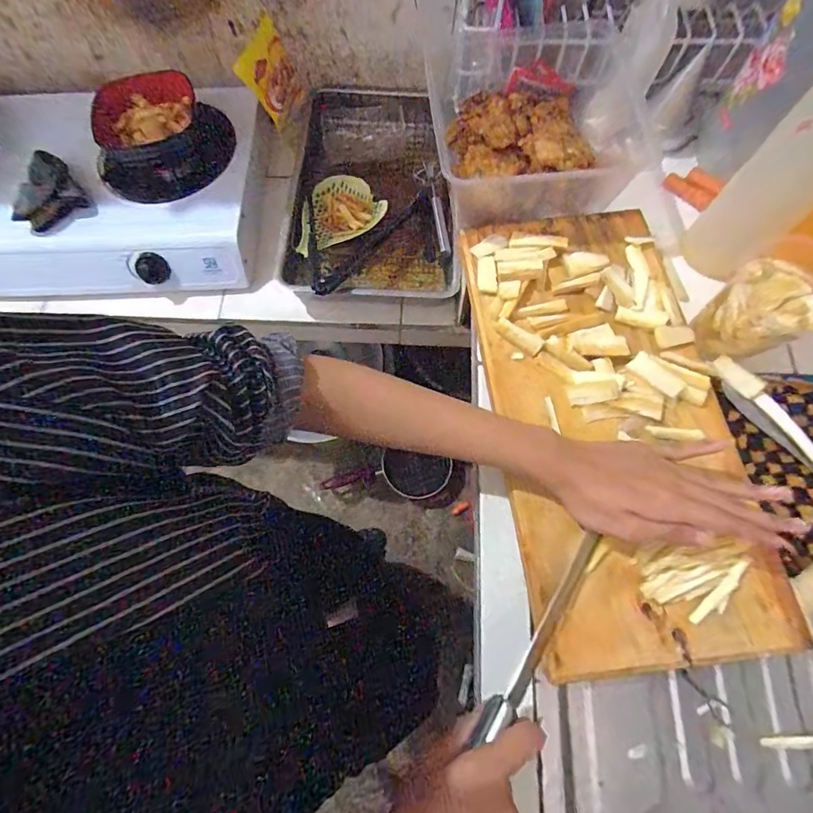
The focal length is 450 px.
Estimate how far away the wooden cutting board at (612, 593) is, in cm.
39.2
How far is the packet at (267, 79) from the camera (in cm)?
74.3
